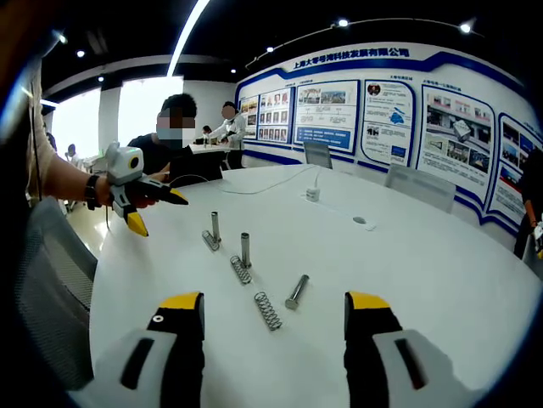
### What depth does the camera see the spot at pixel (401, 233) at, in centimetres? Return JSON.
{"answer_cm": 38.3}

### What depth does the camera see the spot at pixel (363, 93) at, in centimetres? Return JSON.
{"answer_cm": 167.3}

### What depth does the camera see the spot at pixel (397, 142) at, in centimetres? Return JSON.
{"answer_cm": 154.8}

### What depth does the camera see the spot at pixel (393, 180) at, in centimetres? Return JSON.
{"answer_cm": 82.8}

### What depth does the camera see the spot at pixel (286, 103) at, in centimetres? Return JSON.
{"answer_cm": 276.7}

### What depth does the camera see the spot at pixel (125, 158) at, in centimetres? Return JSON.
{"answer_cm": 21.4}

